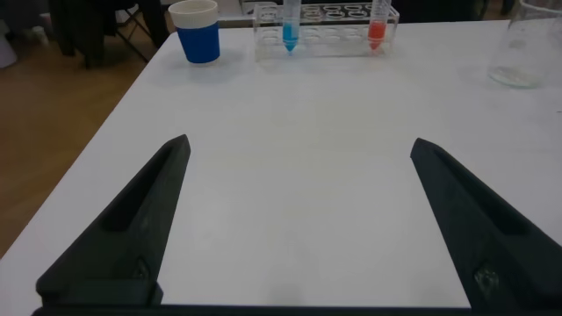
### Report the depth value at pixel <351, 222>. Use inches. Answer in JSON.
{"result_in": 10.2}

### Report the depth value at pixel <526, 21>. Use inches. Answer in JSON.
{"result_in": 14.4}

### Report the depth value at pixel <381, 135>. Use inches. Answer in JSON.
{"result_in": 13.7}

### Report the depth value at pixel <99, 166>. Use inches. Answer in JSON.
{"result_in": 12.7}

